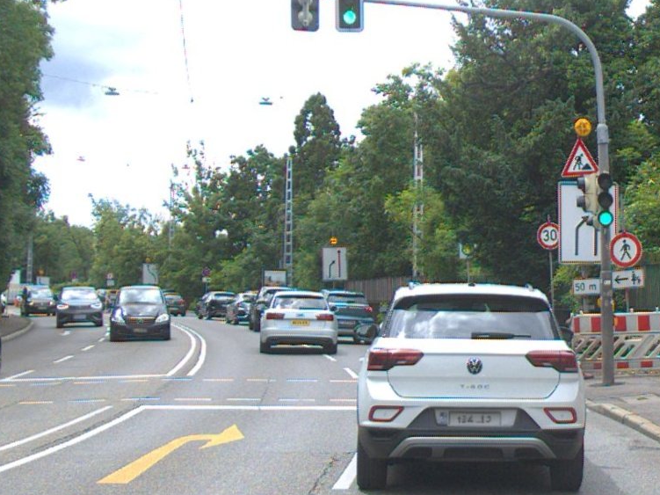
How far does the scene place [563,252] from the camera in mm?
28829

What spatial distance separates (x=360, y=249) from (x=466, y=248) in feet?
91.7

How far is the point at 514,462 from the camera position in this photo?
9879 mm

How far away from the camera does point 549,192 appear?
34.0m

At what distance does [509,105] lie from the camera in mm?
36525

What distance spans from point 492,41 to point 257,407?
20.2 metres

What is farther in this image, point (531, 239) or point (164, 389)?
point (531, 239)

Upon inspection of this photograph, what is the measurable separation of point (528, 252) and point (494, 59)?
4.61m

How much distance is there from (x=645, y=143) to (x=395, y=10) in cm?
1322

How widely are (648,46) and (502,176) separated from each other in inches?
190

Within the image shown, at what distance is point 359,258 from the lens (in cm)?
6957

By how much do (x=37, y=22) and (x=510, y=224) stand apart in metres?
23.3

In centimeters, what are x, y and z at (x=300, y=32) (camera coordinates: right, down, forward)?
(-44, -328, 2313)

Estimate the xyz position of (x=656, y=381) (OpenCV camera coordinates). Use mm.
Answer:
(5204, 2037, 22262)

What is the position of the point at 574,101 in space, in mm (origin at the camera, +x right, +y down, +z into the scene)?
(5757, -3304, 33175)

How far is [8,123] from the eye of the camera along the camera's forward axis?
156 feet

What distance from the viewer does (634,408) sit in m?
17.8

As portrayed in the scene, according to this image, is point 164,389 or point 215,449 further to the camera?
point 164,389

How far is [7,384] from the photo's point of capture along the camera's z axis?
25.9 m

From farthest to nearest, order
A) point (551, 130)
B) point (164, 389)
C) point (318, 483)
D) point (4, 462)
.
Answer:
1. point (551, 130)
2. point (164, 389)
3. point (4, 462)
4. point (318, 483)

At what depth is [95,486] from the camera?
38.8 feet

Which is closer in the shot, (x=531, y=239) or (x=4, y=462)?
(x=4, y=462)

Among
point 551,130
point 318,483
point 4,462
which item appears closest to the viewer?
point 318,483
